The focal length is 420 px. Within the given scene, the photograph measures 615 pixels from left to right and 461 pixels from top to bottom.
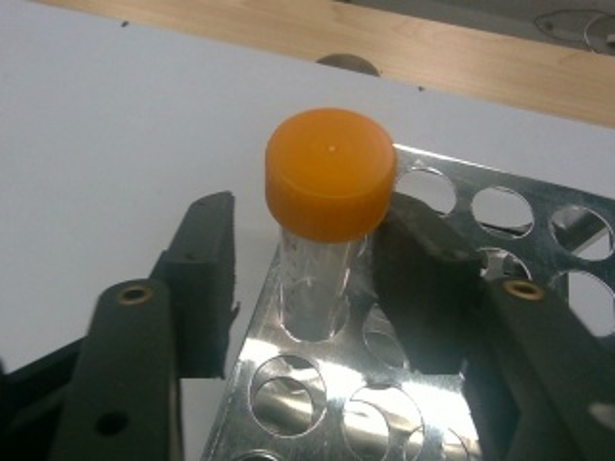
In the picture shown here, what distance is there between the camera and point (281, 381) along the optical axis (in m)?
0.10

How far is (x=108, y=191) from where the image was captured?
8.19 inches

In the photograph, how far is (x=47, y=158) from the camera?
0.707 feet

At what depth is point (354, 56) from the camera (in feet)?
1.00

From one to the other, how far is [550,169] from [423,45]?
138 millimetres

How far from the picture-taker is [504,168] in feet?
0.77

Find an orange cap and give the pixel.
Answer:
(331, 173)

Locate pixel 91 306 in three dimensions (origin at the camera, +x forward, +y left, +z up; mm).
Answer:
(178, 96, -34)

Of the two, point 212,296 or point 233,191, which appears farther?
point 233,191

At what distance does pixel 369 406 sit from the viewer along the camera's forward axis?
10.1 centimetres

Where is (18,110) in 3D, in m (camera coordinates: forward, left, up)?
(0.230, 0.169, 0.071)

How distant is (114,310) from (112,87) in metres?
0.22

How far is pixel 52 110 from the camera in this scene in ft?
0.76

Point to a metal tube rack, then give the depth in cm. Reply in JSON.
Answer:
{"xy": [541, 231], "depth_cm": 12.8}

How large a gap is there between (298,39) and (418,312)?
0.918 feet

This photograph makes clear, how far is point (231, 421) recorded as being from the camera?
0.317 feet

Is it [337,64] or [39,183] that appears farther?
[337,64]

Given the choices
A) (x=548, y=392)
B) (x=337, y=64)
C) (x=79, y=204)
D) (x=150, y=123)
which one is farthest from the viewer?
(x=337, y=64)
